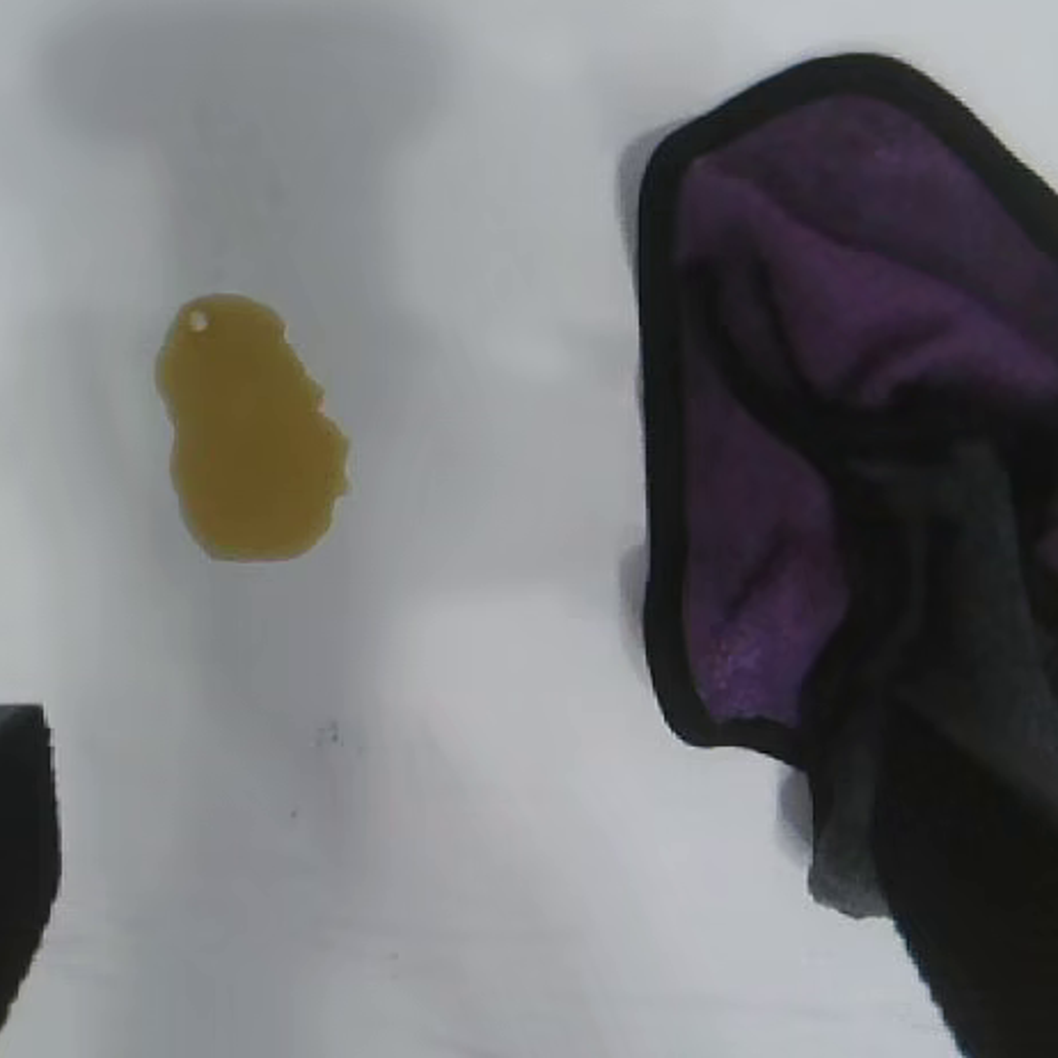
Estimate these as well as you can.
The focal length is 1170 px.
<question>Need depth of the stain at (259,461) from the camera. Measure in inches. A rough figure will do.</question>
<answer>12 in.</answer>
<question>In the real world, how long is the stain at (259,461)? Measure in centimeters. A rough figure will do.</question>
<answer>7 cm.</answer>
